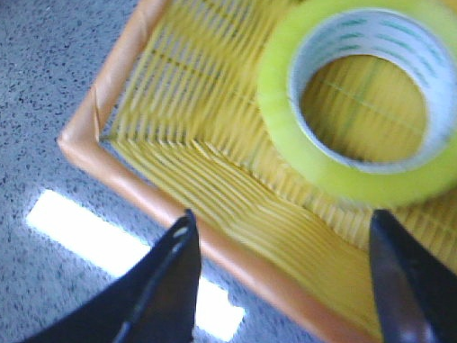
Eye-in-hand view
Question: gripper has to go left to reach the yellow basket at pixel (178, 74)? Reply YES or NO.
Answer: YES

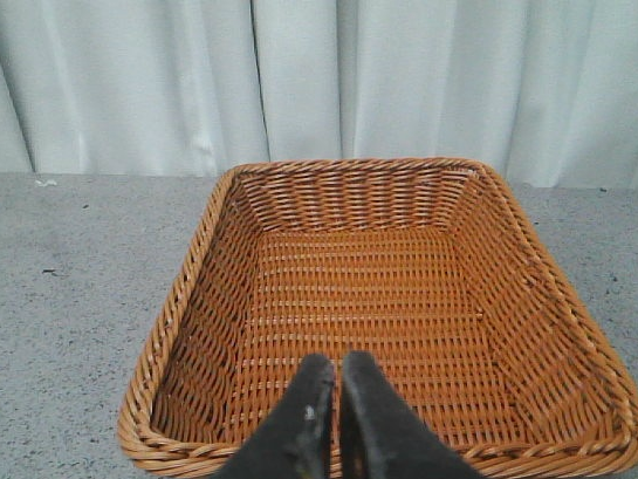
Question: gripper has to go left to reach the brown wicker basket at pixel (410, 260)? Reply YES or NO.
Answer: NO

